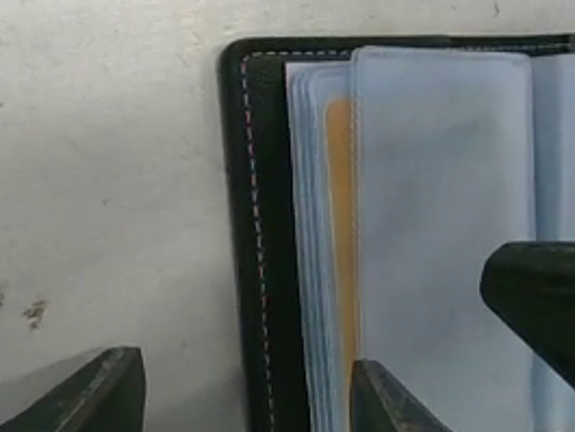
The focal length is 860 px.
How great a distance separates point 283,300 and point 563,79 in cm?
9.1

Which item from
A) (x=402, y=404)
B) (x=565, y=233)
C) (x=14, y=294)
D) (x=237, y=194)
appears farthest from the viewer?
(x=565, y=233)

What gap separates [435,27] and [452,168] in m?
0.034

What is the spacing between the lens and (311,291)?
0.550ft

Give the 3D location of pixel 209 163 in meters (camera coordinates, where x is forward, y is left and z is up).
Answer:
(0.161, 0.015, 0.010)

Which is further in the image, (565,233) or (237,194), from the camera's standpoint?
(565,233)

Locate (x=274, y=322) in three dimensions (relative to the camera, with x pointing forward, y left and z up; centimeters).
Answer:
(16.6, 0.3, -2.1)

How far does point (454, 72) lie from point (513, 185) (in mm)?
31

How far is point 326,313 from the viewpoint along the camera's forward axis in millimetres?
168

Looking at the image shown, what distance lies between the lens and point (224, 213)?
16.3 centimetres

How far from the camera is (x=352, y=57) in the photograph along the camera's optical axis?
169 millimetres

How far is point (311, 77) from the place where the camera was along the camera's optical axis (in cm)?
16.3

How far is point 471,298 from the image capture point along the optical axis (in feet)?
0.628

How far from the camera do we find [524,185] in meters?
0.199

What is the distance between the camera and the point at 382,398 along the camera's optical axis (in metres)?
0.118

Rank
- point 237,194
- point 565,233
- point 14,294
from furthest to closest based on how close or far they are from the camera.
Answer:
point 565,233 → point 237,194 → point 14,294

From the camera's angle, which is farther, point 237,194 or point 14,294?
point 237,194

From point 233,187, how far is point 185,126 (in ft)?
0.048

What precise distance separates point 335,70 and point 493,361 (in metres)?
0.079

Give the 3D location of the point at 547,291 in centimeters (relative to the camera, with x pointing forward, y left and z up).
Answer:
(13.0, -4.0, -1.2)

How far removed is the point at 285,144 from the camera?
0.541 ft

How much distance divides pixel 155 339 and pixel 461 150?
0.257ft
